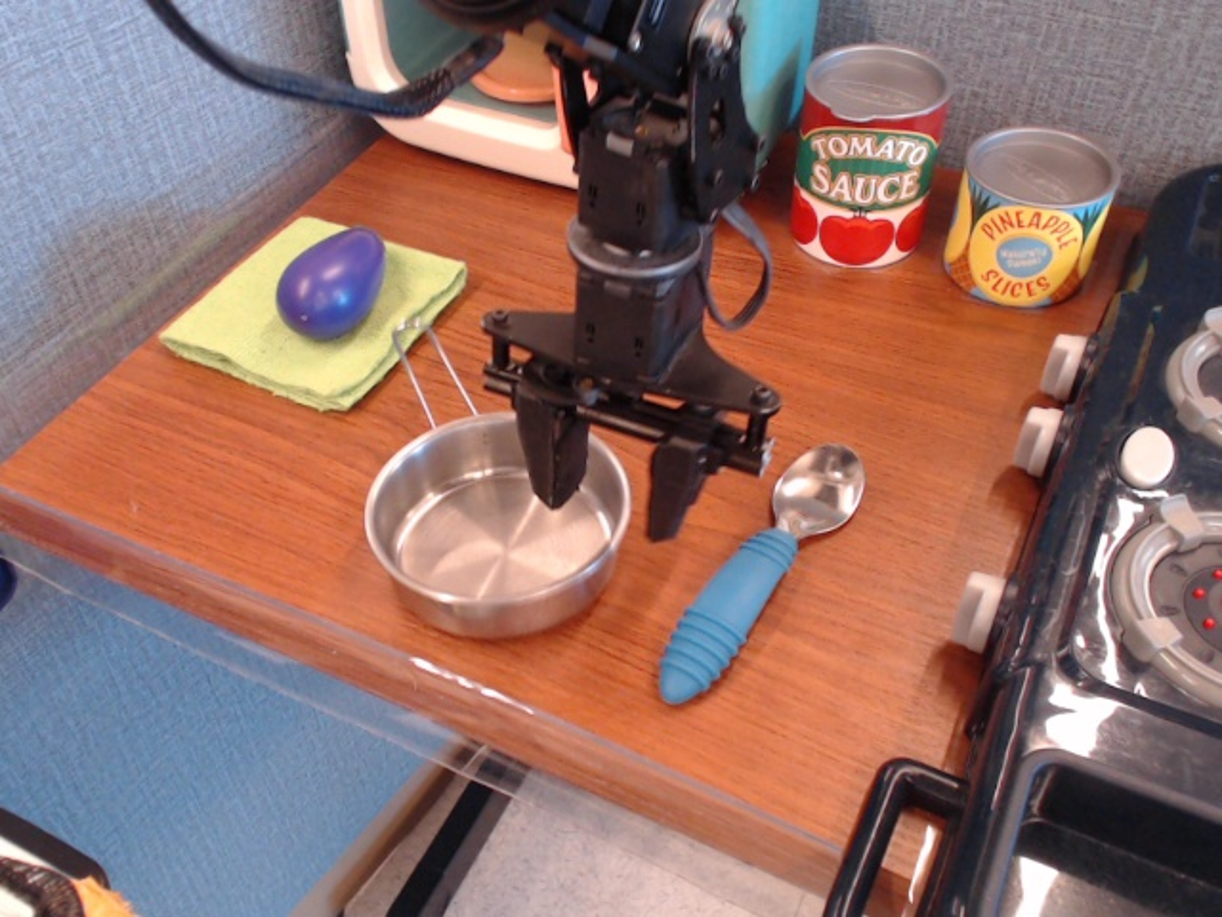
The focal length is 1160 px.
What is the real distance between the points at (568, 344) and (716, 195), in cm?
7.4
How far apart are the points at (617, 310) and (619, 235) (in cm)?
2.5
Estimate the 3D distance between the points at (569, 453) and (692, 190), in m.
0.12
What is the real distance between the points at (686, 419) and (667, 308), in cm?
3.9
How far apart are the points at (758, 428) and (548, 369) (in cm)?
7.3
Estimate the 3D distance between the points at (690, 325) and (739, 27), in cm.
10.5
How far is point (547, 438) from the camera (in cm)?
39.1
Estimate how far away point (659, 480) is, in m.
0.38
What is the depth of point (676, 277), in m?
0.35
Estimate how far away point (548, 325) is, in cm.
38.5
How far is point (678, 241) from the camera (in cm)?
34.1
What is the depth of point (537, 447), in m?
0.40
